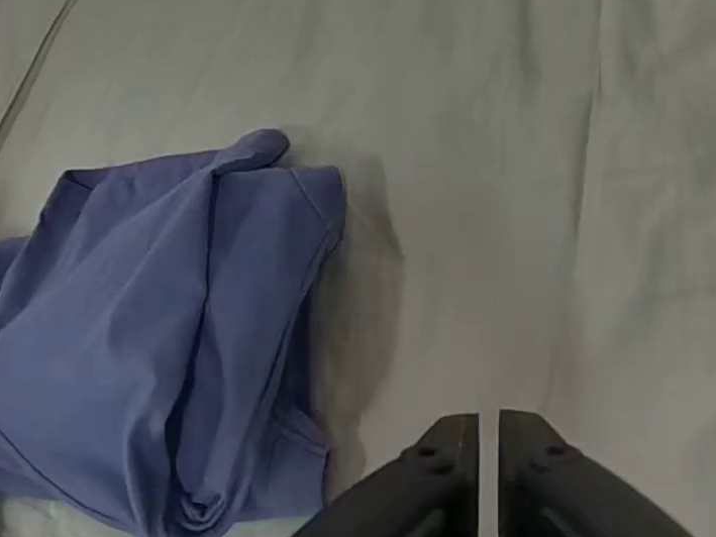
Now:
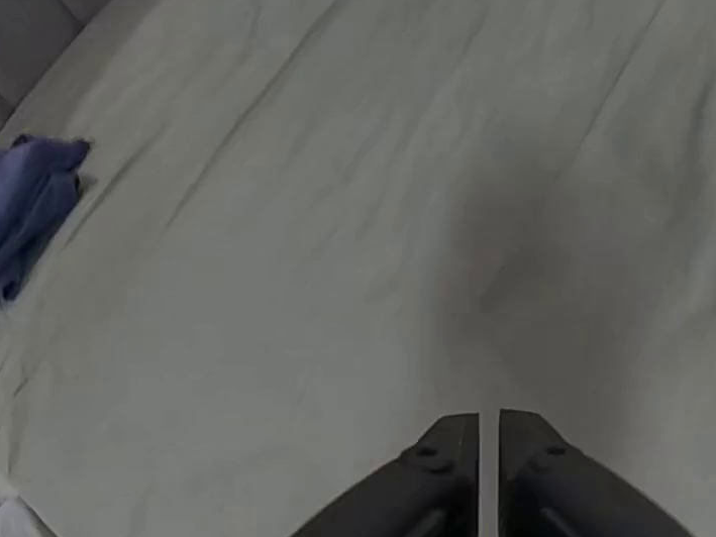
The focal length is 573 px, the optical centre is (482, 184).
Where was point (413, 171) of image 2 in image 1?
[112, 105]
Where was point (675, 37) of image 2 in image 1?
out of view
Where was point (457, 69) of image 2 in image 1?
[146, 14]
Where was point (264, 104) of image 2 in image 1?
[18, 107]
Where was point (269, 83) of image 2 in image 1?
[21, 89]
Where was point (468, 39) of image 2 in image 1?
out of view
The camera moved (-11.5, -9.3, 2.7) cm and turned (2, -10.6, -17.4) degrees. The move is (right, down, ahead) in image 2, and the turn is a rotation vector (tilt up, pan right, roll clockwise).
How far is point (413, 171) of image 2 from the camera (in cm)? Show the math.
Same point in image 1: (112, 105)
Lens distortion: too large to triangulate
Depth ≈ 34.0 cm
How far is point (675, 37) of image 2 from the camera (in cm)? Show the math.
Same point in image 1: out of view, so can't triangulate
Depth ≈ 34.4 cm
